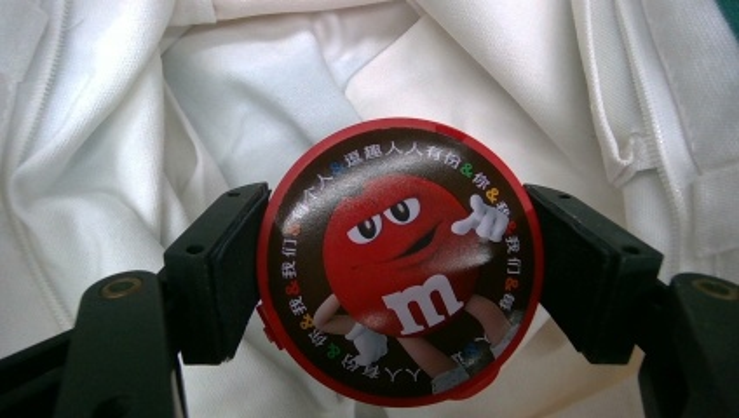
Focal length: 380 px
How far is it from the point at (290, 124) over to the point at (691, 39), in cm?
~15.2 centimetres
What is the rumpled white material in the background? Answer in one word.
Fabric
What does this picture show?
A black two-fingered gripper holds a round red container with a cartoon candy character on it, above rumpled white fabric.
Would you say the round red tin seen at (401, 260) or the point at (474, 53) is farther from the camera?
the point at (474, 53)
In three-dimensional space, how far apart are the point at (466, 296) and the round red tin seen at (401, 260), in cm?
~1.6 centimetres
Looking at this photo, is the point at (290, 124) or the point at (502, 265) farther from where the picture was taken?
the point at (290, 124)
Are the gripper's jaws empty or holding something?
The gripper's jaws are holding something.
